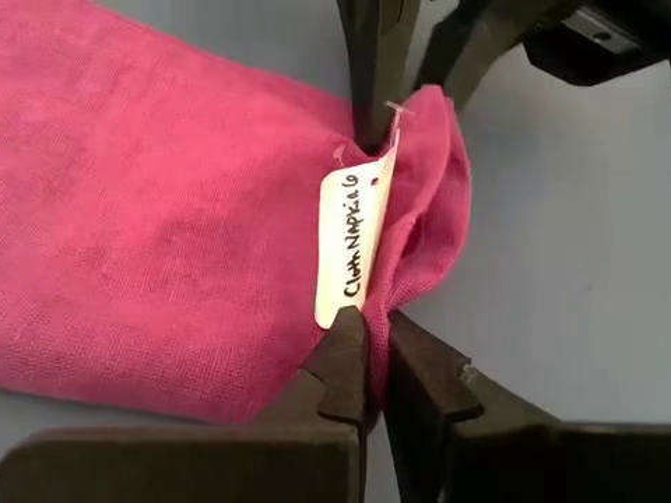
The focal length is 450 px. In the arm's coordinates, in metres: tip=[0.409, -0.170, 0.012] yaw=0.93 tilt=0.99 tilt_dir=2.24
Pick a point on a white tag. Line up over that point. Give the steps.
White tag: pixel (348, 243)
Spot straight below the gripper: (340, 357)
Offset right in the image ≈ -0.006 m
Offset up in the image ≈ 0.023 m
Image right, in the arm's axes = (cos(yaw), sin(yaw)) = (cos(0.93), sin(0.93)) = (0.598, 0.802)
Image up, in the arm's axes = (-sin(yaw), cos(yaw)) = (-0.802, 0.598)
Move = offset right × image right + offset up × image up = -0.006 × (0.598, 0.802) + 0.023 × (-0.802, 0.598) = (-0.022, 0.009) m
Target = tip + move = (0.409, -0.170) + (-0.022, 0.009) = (0.387, -0.161) m
Length of the move = √((-0.022)² + 0.009²) = 0.024 m
Lined up before moving (within 0.02 m)? 0.024 ≥ 0.02, so no
